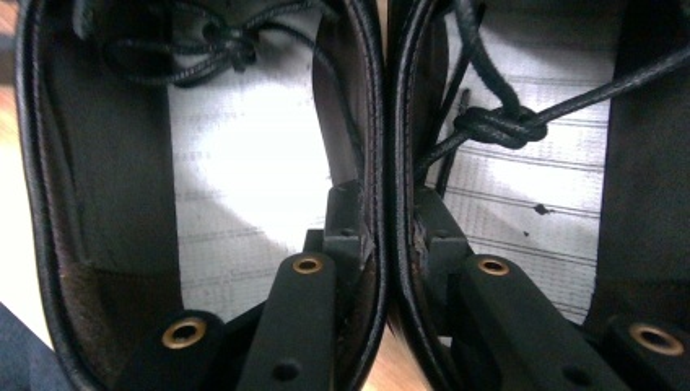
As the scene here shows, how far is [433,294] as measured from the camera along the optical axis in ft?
0.248

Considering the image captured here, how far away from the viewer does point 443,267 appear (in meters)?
0.074

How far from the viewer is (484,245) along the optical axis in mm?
143

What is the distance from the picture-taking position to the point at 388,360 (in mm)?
142

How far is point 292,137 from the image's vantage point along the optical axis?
162 mm

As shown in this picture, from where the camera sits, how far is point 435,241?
0.239ft

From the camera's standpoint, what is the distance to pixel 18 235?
0.580ft
